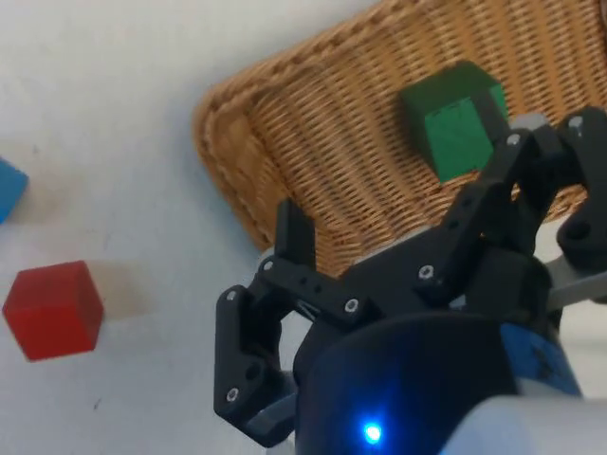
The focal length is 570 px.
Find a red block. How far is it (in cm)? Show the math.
Position in the image: (53, 308)
Endpoints: (7, 319), (100, 302)
Apparent size = √((100 - 7)² + (319 - 302)²) = 95 px
Actual size ≈ 6.8 cm
Depth = focal length · actual size / apparent size = 570 · 6.8 / 95 = 40.8 cm
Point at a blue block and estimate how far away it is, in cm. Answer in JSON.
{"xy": [13, 180], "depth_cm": 38.4}
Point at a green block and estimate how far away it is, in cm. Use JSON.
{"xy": [448, 132], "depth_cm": 34.6}
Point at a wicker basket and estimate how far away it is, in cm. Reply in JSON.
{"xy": [304, 127], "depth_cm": 38.8}
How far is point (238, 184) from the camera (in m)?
0.35
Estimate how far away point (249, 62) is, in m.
0.38
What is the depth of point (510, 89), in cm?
39.9
